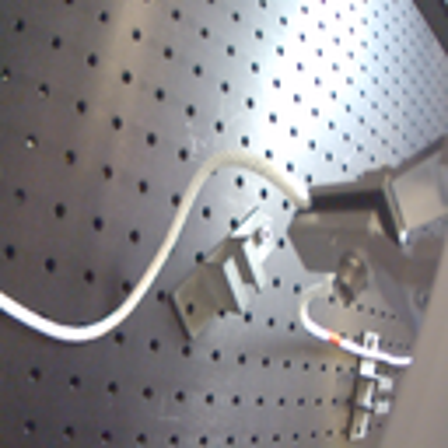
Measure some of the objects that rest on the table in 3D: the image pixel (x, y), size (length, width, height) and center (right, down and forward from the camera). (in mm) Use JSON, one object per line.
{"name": "silver metal bracket", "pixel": [218, 285], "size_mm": [93, 31, 30], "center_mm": [9, 23, 256]}

